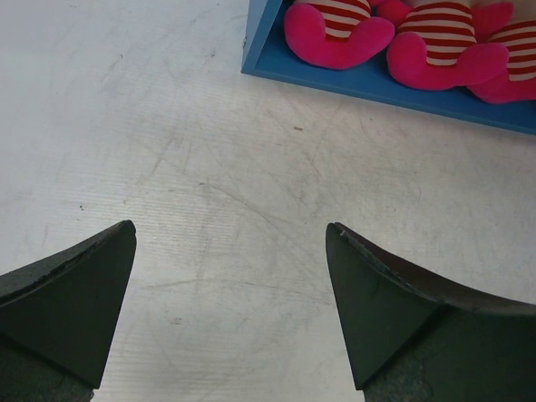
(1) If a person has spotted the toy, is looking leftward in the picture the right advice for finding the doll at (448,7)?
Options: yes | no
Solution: no
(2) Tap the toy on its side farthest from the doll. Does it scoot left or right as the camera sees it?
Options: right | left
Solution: right
